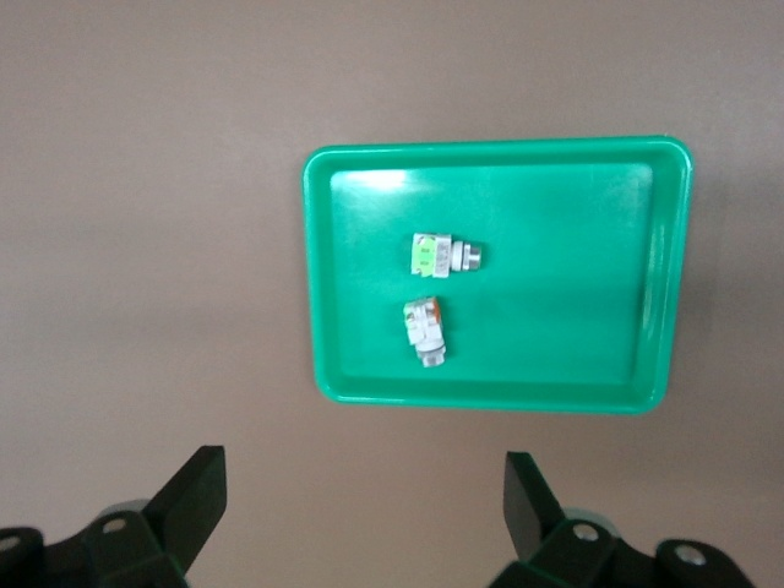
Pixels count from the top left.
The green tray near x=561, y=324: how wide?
I'd put it at 33.8 centimeters.
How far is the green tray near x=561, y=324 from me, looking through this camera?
46.2 centimeters or so.
